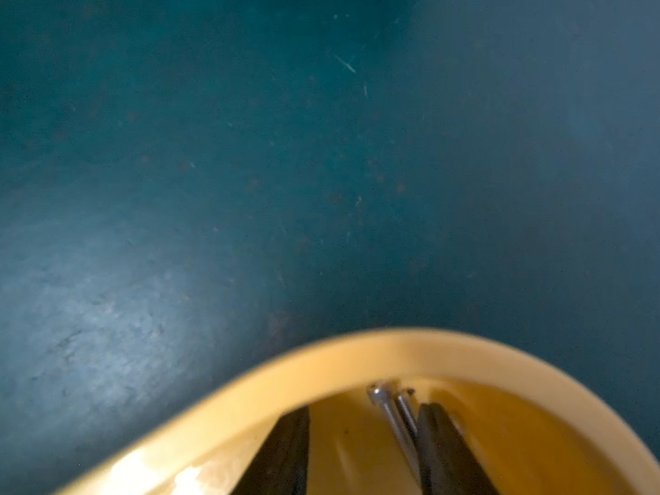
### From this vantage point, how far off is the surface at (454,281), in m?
About 0.115 m from the camera.

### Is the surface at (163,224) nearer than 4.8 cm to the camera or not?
Nope.

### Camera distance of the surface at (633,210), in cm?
Roughly 12.6 cm.

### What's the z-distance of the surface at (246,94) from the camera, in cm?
It's roughly 11.7 cm from the lens.

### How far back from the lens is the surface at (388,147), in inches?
4.7 in or so.

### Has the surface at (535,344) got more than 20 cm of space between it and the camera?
Nope.

